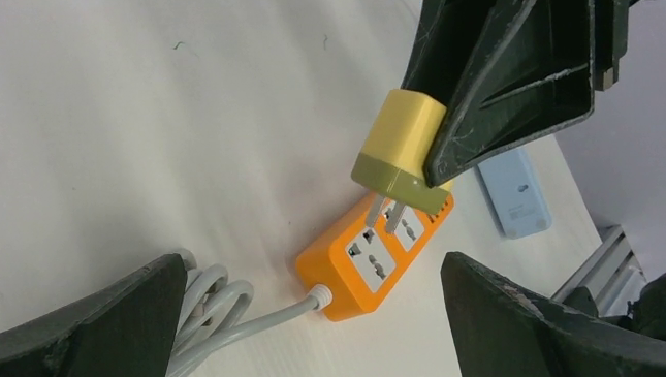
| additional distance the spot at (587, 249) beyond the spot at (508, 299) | 47.6 cm |
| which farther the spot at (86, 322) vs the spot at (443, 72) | the spot at (443, 72) |
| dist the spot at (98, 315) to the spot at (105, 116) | 18.5 cm |
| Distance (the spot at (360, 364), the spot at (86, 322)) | 23.9 cm |
